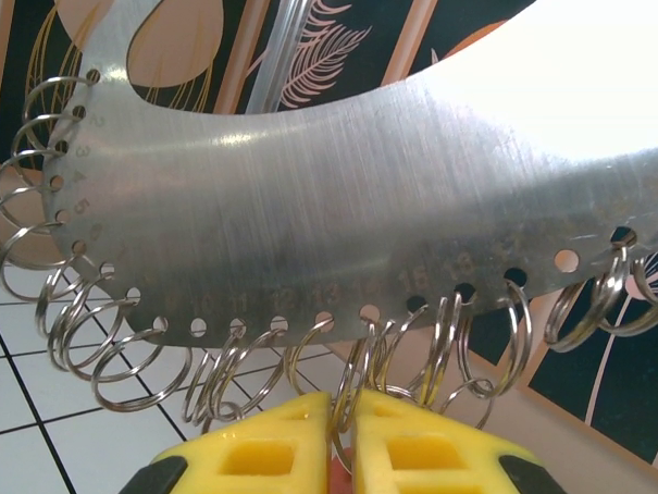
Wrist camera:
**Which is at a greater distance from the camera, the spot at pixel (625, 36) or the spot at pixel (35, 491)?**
The spot at pixel (35, 491)

